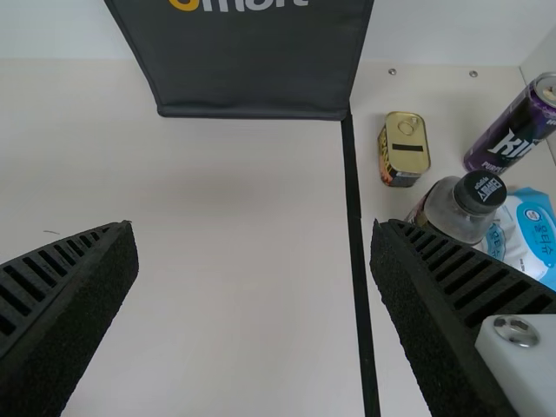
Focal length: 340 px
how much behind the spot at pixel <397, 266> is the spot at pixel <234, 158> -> The spot at pixel <234, 158> is 41.9 cm farther back.
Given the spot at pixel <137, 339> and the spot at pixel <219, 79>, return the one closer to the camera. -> The spot at pixel <137, 339> is in front.
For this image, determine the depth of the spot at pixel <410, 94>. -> About 56.9 cm from the camera.
